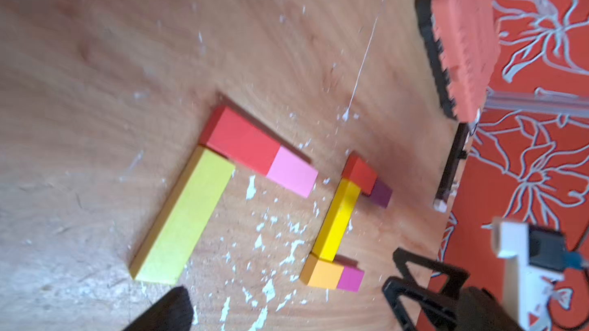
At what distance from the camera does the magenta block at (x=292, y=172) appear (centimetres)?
25.7 centimetres
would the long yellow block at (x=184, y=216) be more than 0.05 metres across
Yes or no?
no
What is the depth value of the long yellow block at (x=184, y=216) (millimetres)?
190 millimetres
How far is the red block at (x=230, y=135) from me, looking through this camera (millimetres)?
204 millimetres
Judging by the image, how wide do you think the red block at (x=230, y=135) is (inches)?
1.2 inches
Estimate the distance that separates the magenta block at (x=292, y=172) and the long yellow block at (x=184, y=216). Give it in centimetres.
9.8 centimetres
